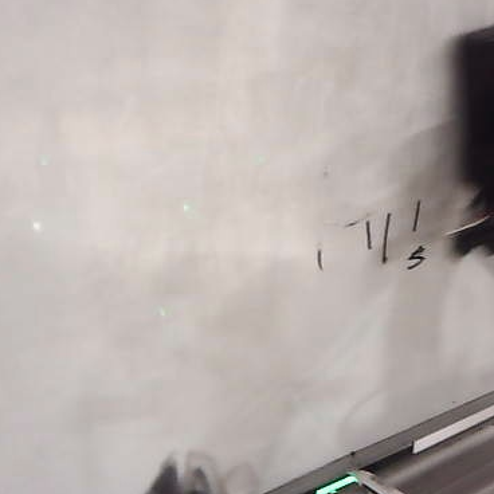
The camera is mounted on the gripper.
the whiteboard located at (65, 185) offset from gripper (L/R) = left: 83 millimetres
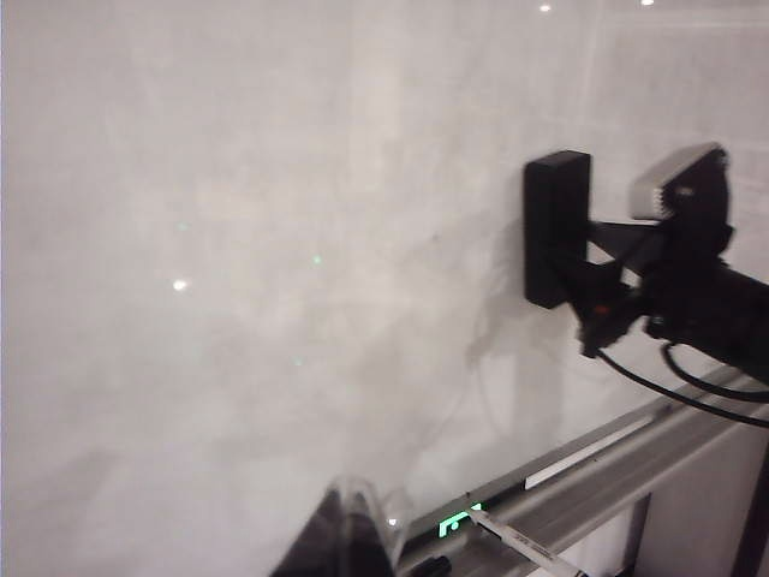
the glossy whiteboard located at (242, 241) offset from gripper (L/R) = left: 82 millimetres
